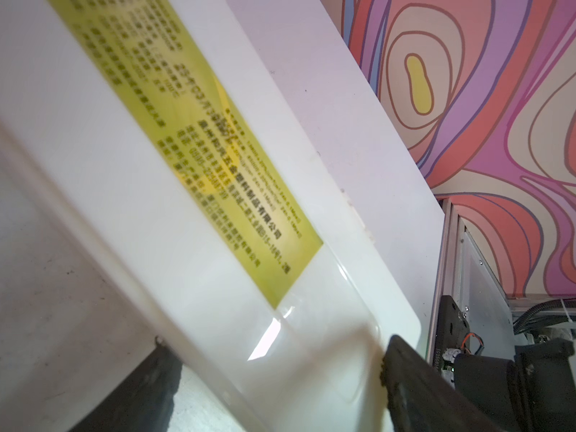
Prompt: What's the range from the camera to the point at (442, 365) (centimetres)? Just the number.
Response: 29.3

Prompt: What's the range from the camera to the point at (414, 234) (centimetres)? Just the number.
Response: 35.9

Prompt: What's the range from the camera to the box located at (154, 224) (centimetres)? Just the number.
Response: 6.2

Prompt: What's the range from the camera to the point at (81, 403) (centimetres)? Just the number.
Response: 10.3

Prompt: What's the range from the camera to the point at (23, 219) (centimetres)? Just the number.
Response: 10.3

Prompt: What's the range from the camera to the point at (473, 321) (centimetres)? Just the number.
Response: 39.8

